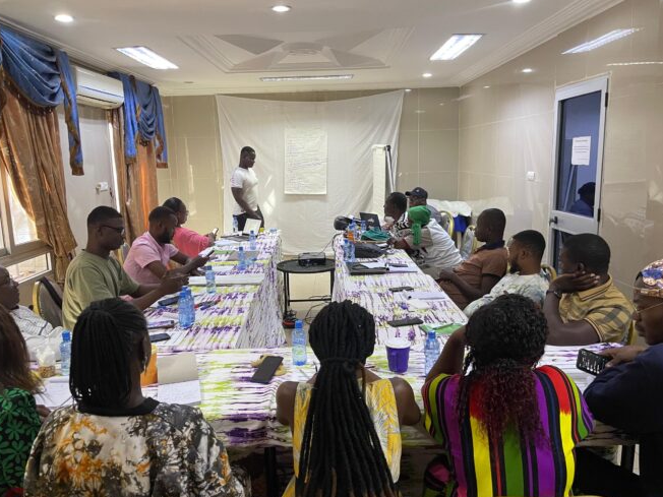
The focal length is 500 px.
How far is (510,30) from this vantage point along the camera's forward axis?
14.0ft

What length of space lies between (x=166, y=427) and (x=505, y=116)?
17.0 feet

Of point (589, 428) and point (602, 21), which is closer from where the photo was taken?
point (589, 428)

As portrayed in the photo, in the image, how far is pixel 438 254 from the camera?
423cm

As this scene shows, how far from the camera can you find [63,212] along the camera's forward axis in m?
4.23

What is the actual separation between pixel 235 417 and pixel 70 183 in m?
4.21

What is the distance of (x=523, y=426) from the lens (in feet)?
3.97

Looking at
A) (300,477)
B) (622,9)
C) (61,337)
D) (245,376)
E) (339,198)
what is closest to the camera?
(300,477)

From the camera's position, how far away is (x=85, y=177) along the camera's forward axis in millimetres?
5257

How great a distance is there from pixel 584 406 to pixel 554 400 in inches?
5.2

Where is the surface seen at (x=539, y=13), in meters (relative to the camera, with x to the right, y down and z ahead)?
(1.55, -1.75, 3.78)

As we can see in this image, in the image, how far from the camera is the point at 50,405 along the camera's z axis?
1.63m

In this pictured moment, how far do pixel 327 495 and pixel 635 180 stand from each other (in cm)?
287

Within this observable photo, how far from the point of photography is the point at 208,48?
15.9 ft

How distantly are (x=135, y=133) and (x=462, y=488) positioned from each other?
19.0 feet

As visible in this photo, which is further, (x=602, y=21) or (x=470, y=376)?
(x=602, y=21)

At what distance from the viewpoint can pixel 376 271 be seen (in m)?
3.56

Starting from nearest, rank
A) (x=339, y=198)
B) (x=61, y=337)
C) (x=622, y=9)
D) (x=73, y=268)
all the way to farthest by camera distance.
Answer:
(x=61, y=337), (x=73, y=268), (x=622, y=9), (x=339, y=198)

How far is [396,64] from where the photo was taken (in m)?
5.89

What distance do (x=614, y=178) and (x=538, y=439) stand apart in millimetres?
2694

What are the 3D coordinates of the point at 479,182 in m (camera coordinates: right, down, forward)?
(1.91, -0.85, 6.53)

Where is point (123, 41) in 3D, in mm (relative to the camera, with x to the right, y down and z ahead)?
(-1798, -1794, 4328)

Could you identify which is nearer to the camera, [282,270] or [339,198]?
[282,270]
